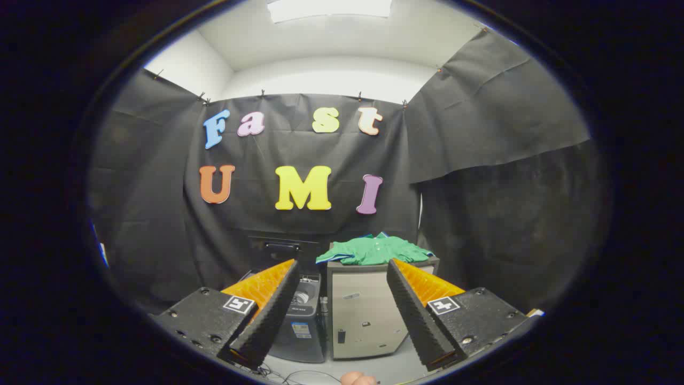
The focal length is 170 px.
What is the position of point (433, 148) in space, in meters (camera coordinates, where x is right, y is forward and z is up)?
(0.509, 0.890, 0.318)

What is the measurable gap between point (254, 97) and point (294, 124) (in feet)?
1.821

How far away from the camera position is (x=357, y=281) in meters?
0.481

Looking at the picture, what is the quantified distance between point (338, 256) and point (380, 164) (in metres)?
0.828

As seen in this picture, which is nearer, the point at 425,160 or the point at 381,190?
the point at 425,160

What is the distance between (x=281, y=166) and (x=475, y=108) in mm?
1200

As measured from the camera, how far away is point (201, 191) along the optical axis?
95.8 centimetres

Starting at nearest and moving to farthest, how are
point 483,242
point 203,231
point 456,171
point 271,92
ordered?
point 483,242, point 456,171, point 203,231, point 271,92

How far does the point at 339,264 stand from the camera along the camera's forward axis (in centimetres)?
51.2

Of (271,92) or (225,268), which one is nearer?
(225,268)

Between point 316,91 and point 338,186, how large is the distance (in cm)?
97.2

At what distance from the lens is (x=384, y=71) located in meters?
1.291

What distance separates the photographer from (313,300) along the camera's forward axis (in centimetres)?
59.0

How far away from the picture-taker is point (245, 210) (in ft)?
3.369

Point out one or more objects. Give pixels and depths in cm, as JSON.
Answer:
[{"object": "green garment", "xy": [375, 249], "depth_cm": 61.4}, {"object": "small beige cabinet", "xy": [363, 315], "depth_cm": 46.8}, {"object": "dark top-loading washing machine", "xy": [302, 320], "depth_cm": 44.5}]

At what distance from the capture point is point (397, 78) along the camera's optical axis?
4.269ft

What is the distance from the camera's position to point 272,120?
3.555 feet

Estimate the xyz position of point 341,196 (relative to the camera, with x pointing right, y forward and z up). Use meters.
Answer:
(-0.037, 1.126, -0.008)
